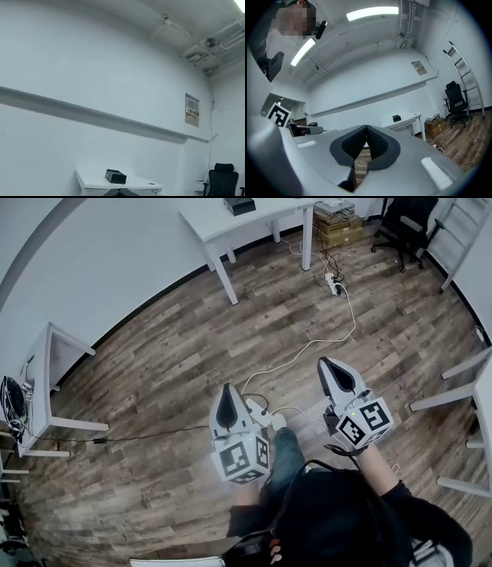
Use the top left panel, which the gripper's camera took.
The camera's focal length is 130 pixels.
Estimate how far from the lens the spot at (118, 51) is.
approximately 79.4 inches
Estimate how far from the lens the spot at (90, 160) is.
approximately 59.3 inches
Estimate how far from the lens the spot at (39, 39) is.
approximately 61.6 inches
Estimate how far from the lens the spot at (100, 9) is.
approximately 84.4 inches
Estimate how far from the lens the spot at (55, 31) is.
approximately 66.8 inches
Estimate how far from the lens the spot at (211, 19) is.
approximately 80.1 inches
